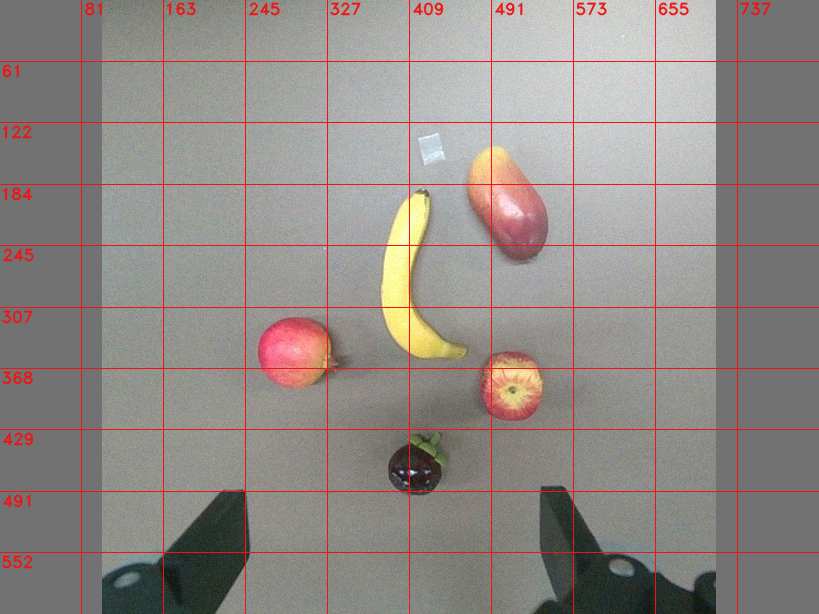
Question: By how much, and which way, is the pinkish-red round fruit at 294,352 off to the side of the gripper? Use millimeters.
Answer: Left: 130 mm

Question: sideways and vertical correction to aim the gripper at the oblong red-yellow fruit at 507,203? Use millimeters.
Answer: Right: 89 mm and up: 140 mm

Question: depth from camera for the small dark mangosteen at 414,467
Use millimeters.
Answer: 550 mm

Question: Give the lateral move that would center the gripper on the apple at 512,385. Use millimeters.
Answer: Right: 97 mm

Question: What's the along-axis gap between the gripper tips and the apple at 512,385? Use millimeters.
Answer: 347 mm

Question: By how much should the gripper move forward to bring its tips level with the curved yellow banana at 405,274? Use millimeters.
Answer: 375 mm

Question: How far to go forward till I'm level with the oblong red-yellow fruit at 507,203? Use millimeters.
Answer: 340 mm

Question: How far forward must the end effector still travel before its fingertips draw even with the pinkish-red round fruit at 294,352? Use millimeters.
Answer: 353 mm

